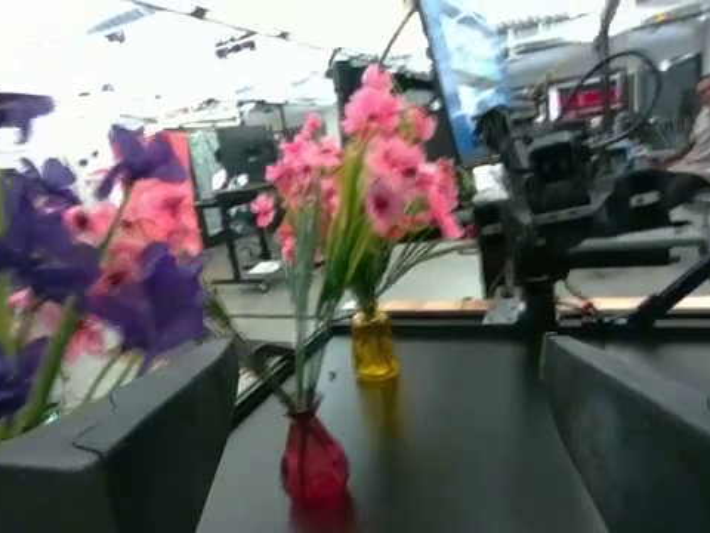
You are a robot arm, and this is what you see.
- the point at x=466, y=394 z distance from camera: 611 mm
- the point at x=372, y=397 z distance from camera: 639 mm
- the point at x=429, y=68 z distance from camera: 1000 mm
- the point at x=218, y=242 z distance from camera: 4706 mm
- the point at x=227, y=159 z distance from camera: 4169 mm
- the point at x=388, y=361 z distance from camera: 683 mm
